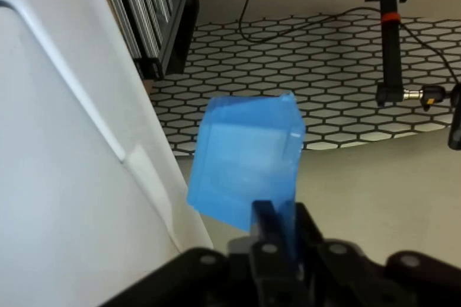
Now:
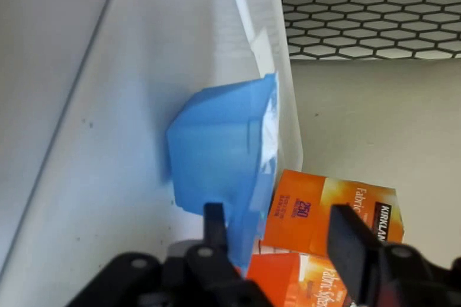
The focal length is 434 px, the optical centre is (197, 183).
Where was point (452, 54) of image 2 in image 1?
[337, 144]
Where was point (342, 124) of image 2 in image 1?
hidden
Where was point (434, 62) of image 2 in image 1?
[323, 152]
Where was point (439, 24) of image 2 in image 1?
[323, 119]
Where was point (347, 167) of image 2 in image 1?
hidden
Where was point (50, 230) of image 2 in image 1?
out of view
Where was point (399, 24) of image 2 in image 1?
hidden
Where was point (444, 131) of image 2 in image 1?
[341, 213]
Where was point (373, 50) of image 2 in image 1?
hidden
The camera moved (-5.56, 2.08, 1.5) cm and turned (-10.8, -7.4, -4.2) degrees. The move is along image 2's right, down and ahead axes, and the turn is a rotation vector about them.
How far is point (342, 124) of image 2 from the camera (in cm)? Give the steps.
Same point in image 1: hidden, so can't triangulate
Estimated depth ≈ 80.2 cm
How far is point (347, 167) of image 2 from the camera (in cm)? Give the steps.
Same point in image 1: hidden, so can't triangulate
Estimated depth ≈ 77.8 cm
